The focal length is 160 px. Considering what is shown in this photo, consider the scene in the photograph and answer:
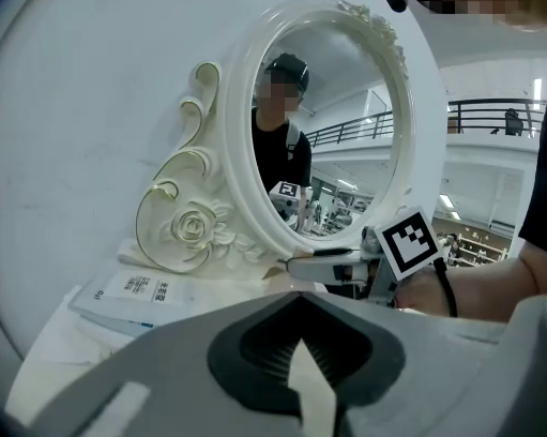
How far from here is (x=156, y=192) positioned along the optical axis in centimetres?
20.0

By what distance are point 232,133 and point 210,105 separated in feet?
0.166

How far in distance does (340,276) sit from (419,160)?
1.943ft

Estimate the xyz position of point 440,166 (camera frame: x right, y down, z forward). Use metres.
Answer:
(0.937, -0.294, 0.605)

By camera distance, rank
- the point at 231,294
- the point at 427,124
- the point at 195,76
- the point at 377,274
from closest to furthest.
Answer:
1. the point at 377,274
2. the point at 195,76
3. the point at 231,294
4. the point at 427,124

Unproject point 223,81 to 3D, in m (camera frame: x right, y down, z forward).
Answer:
(-0.076, -0.187, 0.182)

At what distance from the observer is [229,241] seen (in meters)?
0.259

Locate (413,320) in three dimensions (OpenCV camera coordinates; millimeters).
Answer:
(62, 48, 50)

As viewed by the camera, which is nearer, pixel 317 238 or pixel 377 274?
pixel 377 274

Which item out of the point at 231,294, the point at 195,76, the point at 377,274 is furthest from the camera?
the point at 231,294

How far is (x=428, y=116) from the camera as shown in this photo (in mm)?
412

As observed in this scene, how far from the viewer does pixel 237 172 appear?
0.739 feet

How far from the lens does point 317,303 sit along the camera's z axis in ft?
0.290

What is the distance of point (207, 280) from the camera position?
0.262m

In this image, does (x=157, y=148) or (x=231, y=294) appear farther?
(x=231, y=294)

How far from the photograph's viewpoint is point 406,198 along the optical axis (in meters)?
0.422

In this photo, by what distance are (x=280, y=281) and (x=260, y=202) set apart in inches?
4.76

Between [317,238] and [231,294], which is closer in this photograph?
[231,294]

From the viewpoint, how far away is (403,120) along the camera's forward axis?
35.5 centimetres

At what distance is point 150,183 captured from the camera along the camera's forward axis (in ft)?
0.652

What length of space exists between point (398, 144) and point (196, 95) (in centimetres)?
54.2

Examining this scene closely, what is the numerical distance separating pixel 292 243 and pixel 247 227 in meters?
0.088

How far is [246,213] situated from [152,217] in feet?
0.445
